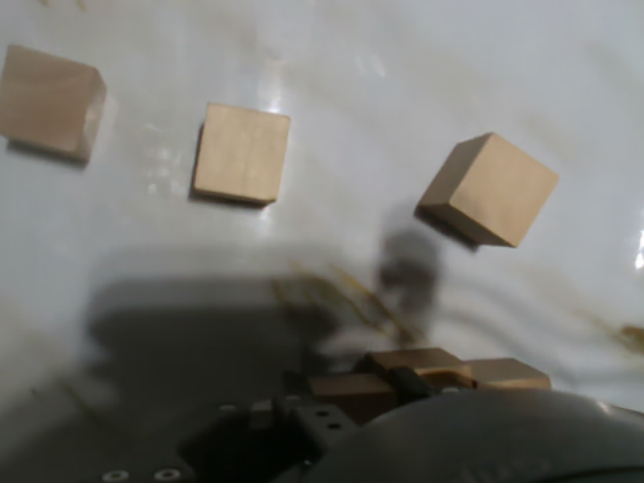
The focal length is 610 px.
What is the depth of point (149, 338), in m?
0.237
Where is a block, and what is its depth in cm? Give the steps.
Location: (485, 196)
Endpoints: (445, 162), (535, 220)
Span in the image = √((535 - 445)² + (220 - 162)²) = 107 px
Physical span ≈ 3.9 cm
Distance = focal length × physical span / span in the image = 610 × 3.9 / 107 = 22.2 cm
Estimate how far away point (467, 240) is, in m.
0.245
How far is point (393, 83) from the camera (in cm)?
24.0
